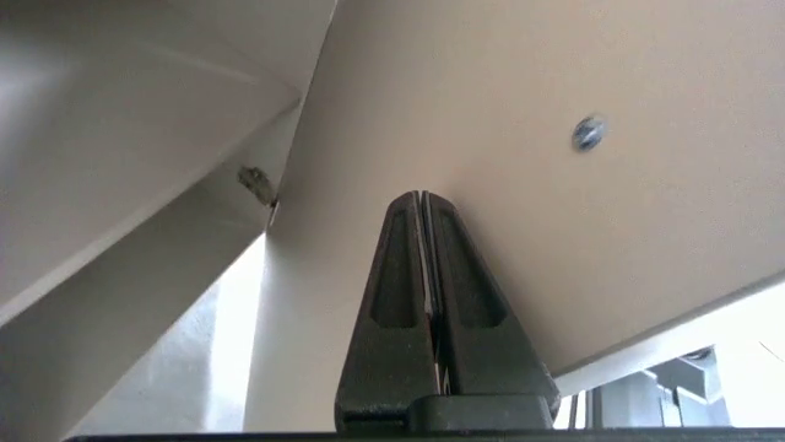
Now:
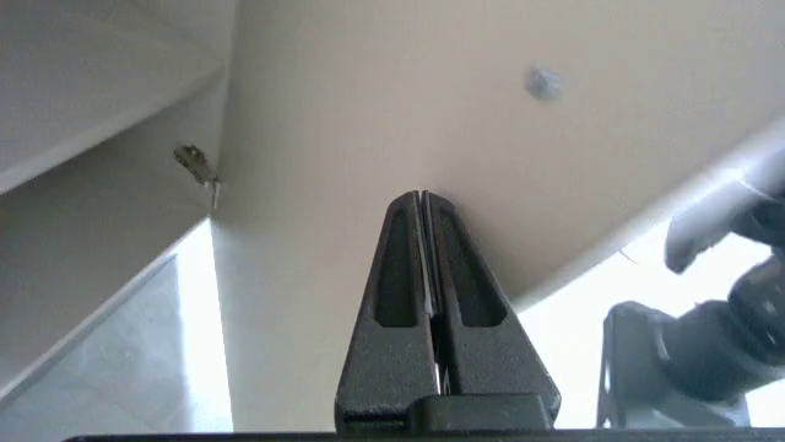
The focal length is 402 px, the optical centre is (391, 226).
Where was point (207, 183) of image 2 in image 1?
[269, 204]
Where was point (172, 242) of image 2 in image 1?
[229, 262]
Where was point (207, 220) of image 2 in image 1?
[263, 236]
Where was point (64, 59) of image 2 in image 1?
[171, 102]
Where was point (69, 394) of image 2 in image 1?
[139, 410]
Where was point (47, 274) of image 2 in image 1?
[124, 296]
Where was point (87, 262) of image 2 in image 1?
[158, 283]
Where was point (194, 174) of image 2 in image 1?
[256, 195]
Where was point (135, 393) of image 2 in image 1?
[198, 408]
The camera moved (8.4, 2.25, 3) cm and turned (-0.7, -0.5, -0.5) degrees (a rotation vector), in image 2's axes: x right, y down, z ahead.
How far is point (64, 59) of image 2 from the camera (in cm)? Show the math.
In image 1: (171, 102)
Lens distortion: small
Corrected for the turn = (171, 102) rotated by (0.7, 0.5, 0.5) degrees = (176, 95)
Parallax in x = 176 - 64 = 112 px
Pixels from centre = 176 - 391 = -215 px
Depth = (focal length * move right - pixels from centre * move ahead) / parallax = (402 * 8.4 - (-215) * 3) / 112 = (3376.8 - (-645)) / 112 = 4021.8 / 112 = 35.9 cm
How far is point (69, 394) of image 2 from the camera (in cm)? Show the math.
In image 1: (139, 410)
Lens distortion: small
Corrected for the turn = (139, 410) rotated by (0.7, 0.5, 0.5) degrees = (144, 401)
Parallax in x = 144 - 69 = 75 px
Pixels from centre = 144 - 391 = -247 px
Depth = (focal length * move right - pixels from centre * move ahead) / parallax = (402 * 8.4 - (-247) * 3) / 75 = (3376.8 - (-741)) / 75 = 4117.8 / 75 = 54.9 cm
